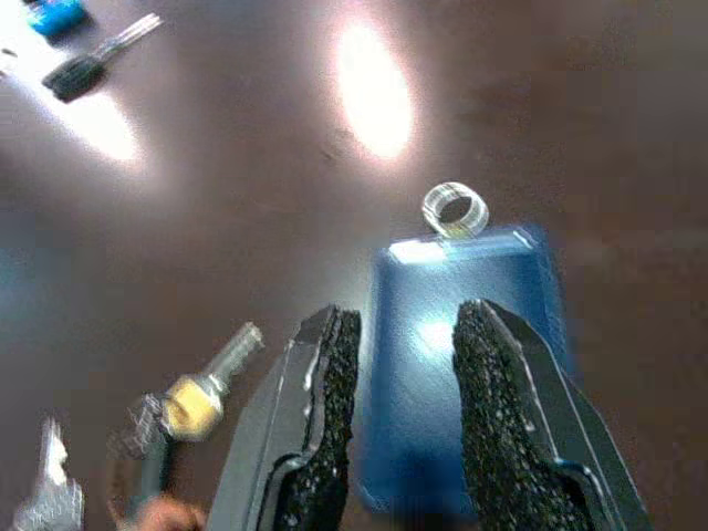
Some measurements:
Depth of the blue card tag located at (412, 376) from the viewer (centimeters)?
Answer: 15.5 centimeters
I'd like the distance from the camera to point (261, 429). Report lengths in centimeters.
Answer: 7.3 centimeters
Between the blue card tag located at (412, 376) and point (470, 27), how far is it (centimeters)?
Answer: 23.1 centimeters
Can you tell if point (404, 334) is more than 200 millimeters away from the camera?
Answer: No
